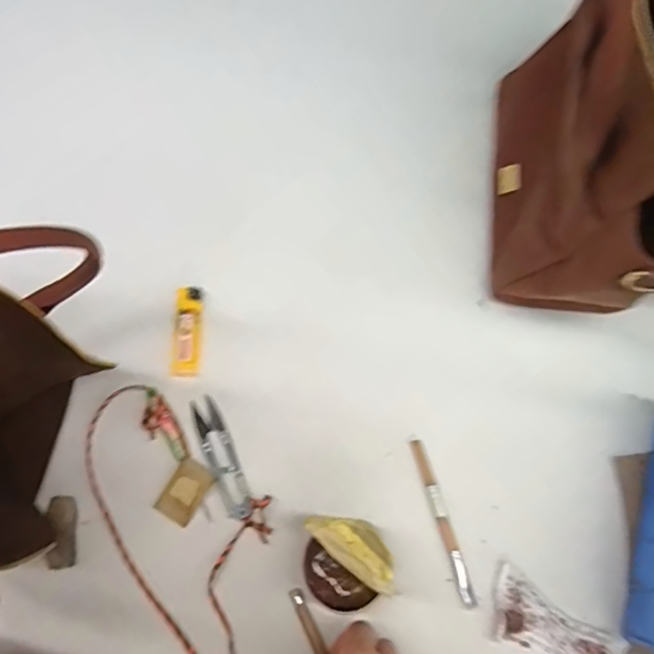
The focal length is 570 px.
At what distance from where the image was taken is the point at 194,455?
0.461m

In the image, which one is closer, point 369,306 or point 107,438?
point 107,438

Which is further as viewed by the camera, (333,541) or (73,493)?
(73,493)

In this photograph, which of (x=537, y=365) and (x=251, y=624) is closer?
(x=251, y=624)

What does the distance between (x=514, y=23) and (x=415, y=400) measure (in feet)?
1.464

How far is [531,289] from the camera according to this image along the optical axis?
468 millimetres

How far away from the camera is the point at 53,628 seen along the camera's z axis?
1.364ft

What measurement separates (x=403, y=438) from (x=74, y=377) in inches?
10.76

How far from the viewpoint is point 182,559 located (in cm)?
43.7

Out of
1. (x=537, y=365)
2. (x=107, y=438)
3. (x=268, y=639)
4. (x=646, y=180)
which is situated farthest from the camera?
(x=537, y=365)

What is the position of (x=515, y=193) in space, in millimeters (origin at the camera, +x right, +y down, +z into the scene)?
(174, -123, 530)

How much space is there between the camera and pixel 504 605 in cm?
43.4

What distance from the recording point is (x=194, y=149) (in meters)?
0.913

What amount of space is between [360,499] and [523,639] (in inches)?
6.11

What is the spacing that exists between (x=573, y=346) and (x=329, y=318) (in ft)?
0.738

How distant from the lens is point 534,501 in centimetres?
46.5

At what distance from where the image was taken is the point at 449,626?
0.430 m

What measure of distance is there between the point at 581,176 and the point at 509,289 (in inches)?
4.32

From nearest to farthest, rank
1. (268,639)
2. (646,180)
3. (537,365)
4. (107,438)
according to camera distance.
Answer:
(646,180)
(268,639)
(107,438)
(537,365)

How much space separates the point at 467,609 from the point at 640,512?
160 millimetres

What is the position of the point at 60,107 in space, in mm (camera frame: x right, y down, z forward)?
(-404, -333, 873)

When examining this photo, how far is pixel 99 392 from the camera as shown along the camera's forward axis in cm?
47.3

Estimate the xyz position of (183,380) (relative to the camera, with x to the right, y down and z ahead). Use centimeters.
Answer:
(-12.1, 4.5, 48.4)
